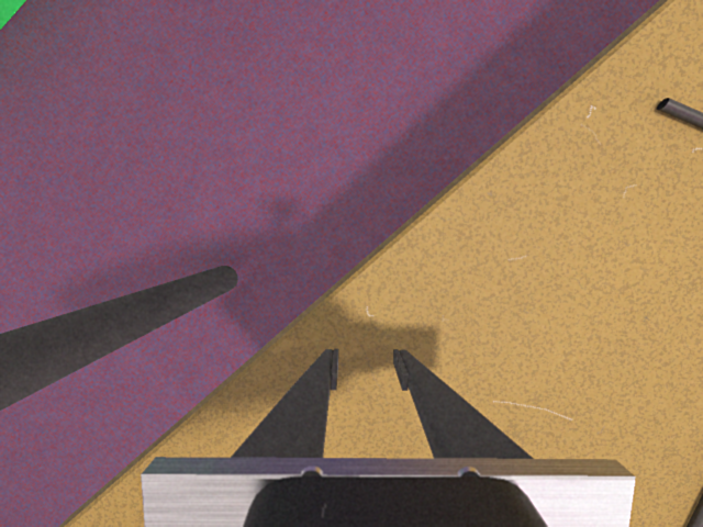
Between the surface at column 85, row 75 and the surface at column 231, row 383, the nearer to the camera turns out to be the surface at column 231, row 383.
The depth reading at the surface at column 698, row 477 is 17 cm.
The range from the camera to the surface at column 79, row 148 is 102 cm.
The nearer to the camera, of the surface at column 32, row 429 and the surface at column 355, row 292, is the surface at column 355, row 292.
